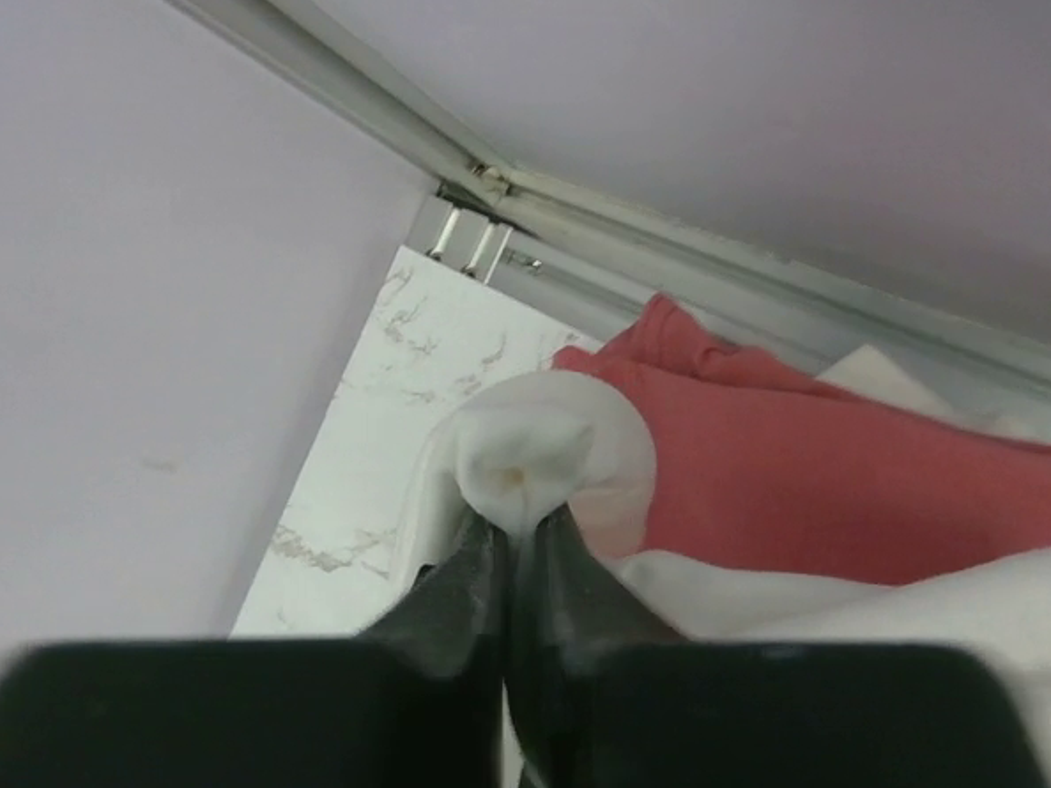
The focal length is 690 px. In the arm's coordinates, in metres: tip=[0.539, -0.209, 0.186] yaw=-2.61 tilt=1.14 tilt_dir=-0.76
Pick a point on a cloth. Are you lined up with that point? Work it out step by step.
Cloth: pixel (788, 471)
Spot straight below the gripper: (685, 526)
Offset right in the picture ≈ 0.037 m
Offset up in the picture ≈ 0.015 m
Picture right, in the arm's axes = (cos(yaw), sin(yaw)) = (cos(-2.61), sin(-2.61)) = (-0.862, -0.507)
Picture up, in the arm's axes = (-sin(yaw), cos(yaw)) = (0.507, -0.862)
Move = offset right · picture right + offset up · picture up = 0.037 · (-0.862, -0.507) + 0.015 · (0.507, -0.862) = (-0.024, -0.032) m
Goal = tip + move = (0.539, -0.209) + (-0.024, -0.032) = (0.515, -0.241) m
Length of the move = √((-0.024)² + (-0.032)²) = 0.040 m
Lined up (within 0.02 m)? 0.040 ≥ 0.02, so no
